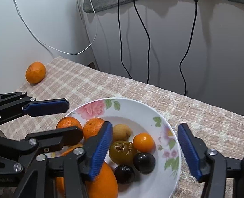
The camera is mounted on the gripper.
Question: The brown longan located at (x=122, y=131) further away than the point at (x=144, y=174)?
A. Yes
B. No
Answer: A

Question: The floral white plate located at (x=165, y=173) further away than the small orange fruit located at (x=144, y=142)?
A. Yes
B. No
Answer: B

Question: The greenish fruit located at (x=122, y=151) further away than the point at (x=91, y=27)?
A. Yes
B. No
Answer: B

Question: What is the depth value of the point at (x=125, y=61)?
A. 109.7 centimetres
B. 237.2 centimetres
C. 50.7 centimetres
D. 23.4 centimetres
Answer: C

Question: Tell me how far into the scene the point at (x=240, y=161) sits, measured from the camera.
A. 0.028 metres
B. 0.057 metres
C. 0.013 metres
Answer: B

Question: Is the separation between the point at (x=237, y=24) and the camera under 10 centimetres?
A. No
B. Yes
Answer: A

